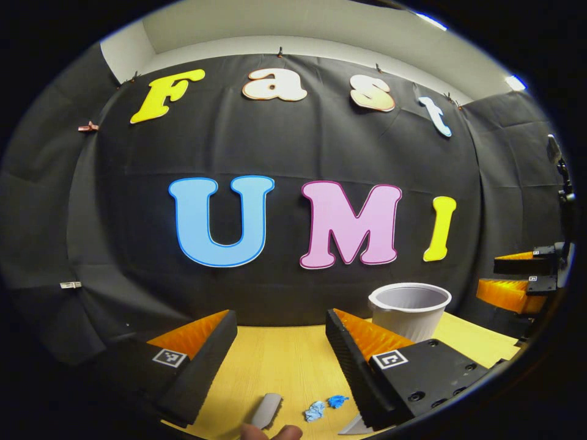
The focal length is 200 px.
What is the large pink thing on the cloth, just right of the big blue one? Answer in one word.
Letter
From where this photo was taken, how far away is the surface at x=251, y=178 in metres?
It's roughly 0.491 meters from the lens.
is the surface at x=398, y=196 more distant from the lens than the surface at x=156, y=159
Yes or no?
Yes.
Kindly provide the distance between the surface at x=232, y=320 and the desktop at x=278, y=360. I need it in metres.
Just about 0.449 meters.
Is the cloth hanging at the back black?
Yes, the cloth hanging at the back is black.
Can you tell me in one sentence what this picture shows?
A fisheye view shows a gripper's two jaws over a wooden table with a few small items and a light-coloured bin, in front of a black cloth backdrop decorated with large colourful letters.
Tell me: the surface at x=267, y=307 or the desktop at x=278, y=360, which is nearer the camera?
That's the desktop at x=278, y=360.
